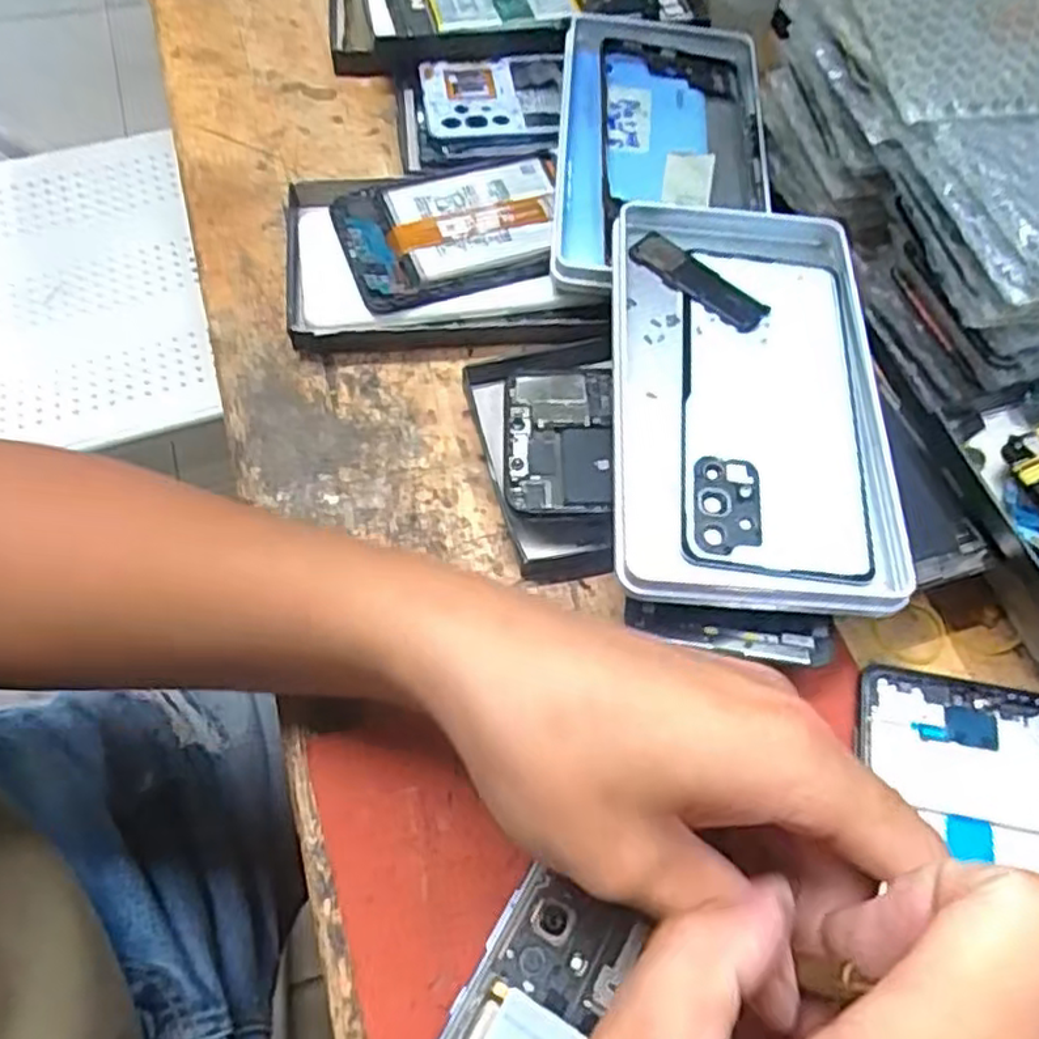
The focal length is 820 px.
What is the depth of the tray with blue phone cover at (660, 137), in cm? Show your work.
Edges: (606, 15), (606, 293)
Physical size ≈ 13.8 cm
Size in pixels = 293 - 15 = 278 px
Distance = focal length · physical size / size in pixels = 820 · 13.8 / 278 = 40.7 cm
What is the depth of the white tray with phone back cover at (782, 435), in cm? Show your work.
Edges: (762, 211), (764, 611)
Physical size ≈ 15.7 cm
Size in pixels = √((764 - 762)² + (611 - 211)²) = 400 px
Distance = focal length · physical size / size in pixels = 820 · 15.7 / 400 = 32.2 cm
